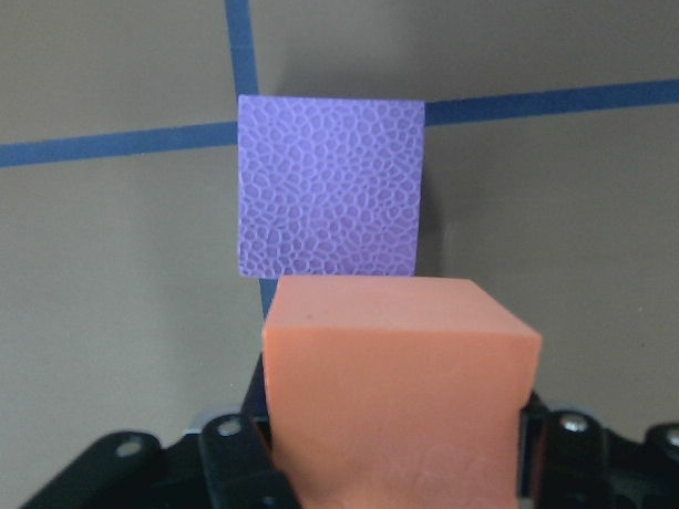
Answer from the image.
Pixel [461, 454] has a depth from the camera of 119 mm.
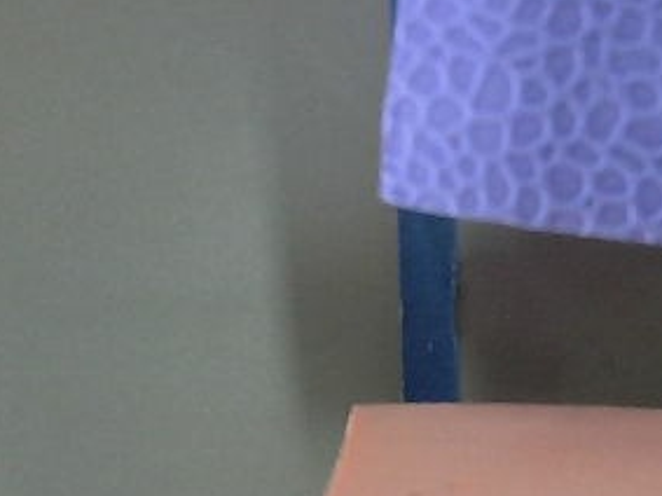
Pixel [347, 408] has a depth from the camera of 196 mm.
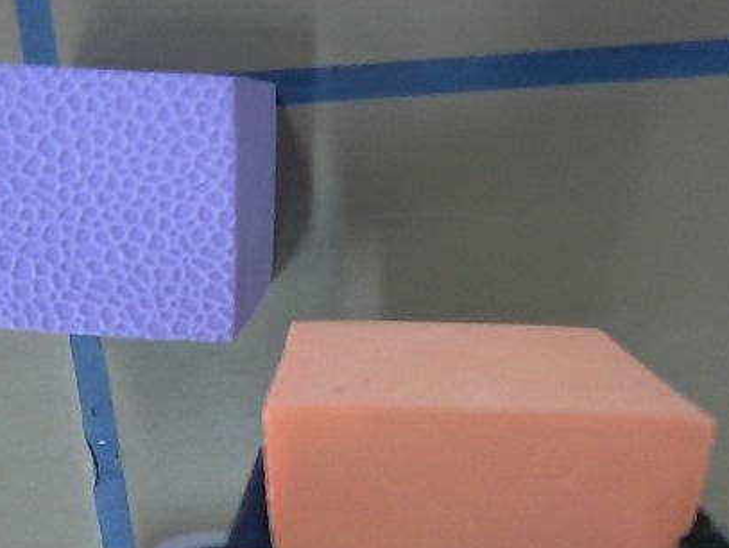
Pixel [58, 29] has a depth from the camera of 240 mm.
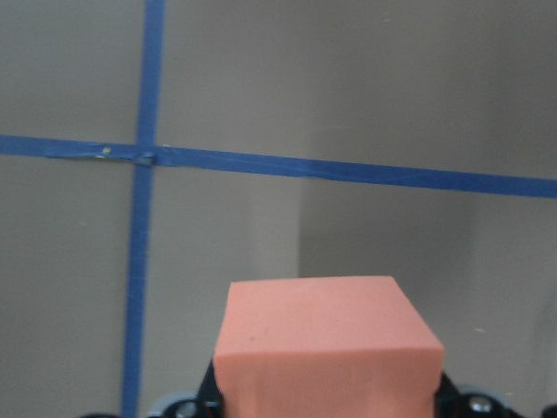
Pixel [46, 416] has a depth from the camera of 238 mm.
